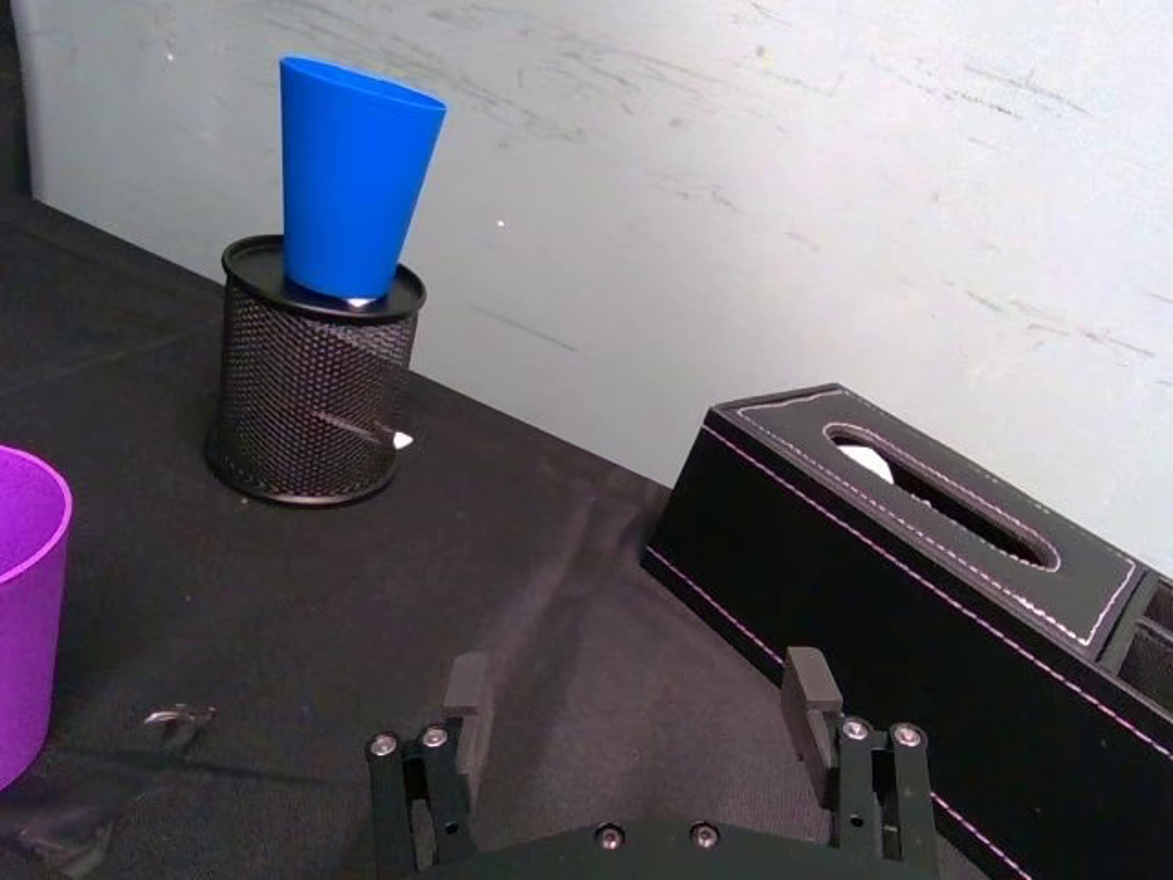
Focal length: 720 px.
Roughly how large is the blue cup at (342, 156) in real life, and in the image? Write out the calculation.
Physical span ≈ 9.2 cm
Opposite edges: (304, 285), (366, 76)
Apparent span = √((366 - 304)² + (285 - 76)²) = 218 px
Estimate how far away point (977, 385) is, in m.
0.59
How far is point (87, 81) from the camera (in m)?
0.79
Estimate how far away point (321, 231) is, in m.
0.28
